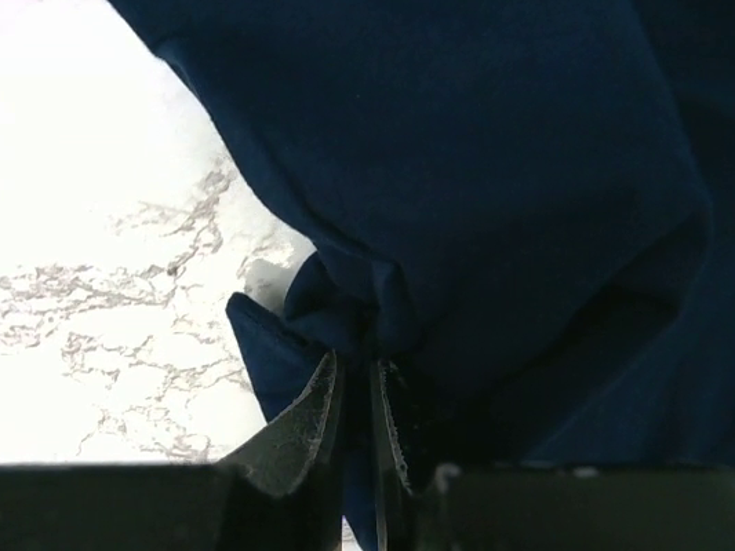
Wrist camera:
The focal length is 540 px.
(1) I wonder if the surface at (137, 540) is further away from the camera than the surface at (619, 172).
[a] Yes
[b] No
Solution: b
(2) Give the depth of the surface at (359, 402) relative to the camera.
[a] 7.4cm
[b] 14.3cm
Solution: b
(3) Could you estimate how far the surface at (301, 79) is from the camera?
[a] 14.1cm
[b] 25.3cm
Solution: a
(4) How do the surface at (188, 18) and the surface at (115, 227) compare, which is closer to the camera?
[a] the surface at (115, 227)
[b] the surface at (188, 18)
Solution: b
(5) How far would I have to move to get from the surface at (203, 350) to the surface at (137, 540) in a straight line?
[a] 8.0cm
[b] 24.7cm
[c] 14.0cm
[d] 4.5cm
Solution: c
